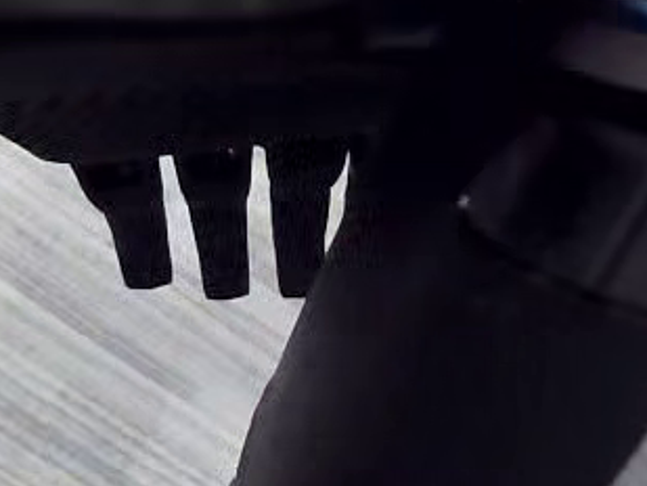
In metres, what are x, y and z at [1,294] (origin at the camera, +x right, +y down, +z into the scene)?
(-0.291, 0.046, 0.552)

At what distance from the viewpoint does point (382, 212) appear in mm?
52

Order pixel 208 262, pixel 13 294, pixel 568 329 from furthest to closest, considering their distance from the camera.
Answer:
pixel 13 294
pixel 208 262
pixel 568 329

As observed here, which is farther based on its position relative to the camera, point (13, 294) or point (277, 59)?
point (13, 294)

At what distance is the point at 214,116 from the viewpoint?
0.07m

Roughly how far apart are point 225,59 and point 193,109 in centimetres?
1.4

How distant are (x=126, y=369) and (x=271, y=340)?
0.508ft

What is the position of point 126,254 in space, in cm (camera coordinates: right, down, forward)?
(-5.2, 0.3, 16.5)

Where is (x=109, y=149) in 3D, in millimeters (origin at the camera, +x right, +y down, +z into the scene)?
(-27, -12, 80)

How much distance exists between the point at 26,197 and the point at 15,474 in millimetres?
259

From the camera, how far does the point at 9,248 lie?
1.878 ft

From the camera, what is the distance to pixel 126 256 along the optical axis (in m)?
0.17

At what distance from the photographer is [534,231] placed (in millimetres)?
47

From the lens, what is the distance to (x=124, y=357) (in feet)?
1.90

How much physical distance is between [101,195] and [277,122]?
80mm

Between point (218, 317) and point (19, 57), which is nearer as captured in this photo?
point (19, 57)

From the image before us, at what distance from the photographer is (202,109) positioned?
0.07 metres

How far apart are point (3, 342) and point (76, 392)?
0.08 m

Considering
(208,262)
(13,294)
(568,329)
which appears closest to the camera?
(568,329)

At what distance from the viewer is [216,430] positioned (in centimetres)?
59.0

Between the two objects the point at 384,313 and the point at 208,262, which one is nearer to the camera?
the point at 384,313

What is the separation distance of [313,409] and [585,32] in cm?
3.6

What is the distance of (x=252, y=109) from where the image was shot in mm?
69
